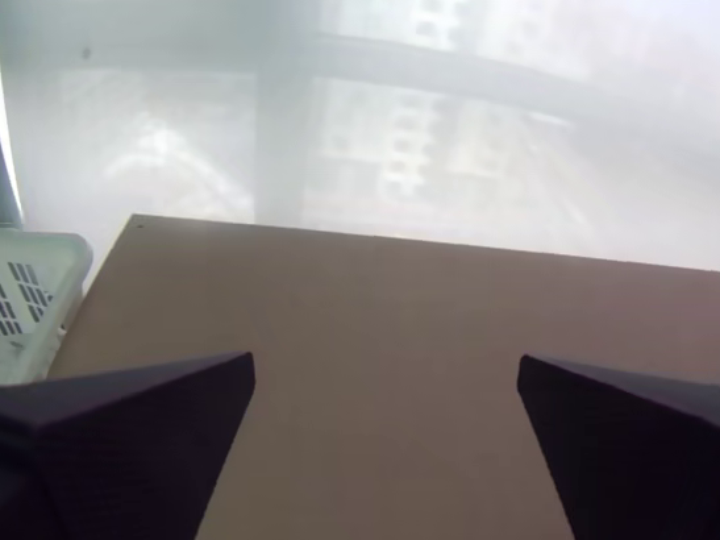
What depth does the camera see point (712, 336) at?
20.4 inches
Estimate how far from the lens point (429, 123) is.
25.0 inches
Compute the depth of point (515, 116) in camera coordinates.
24.7 inches
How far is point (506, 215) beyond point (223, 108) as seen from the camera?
4.8 inches
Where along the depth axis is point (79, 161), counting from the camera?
25.7 inches
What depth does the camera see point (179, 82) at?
23.0 inches
